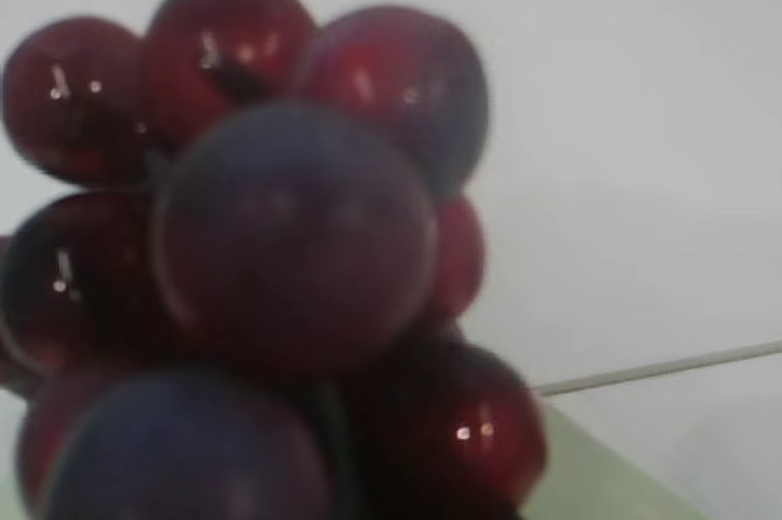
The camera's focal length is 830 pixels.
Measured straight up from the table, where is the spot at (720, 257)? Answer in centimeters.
0.0 cm
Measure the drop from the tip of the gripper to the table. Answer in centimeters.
14.2 cm
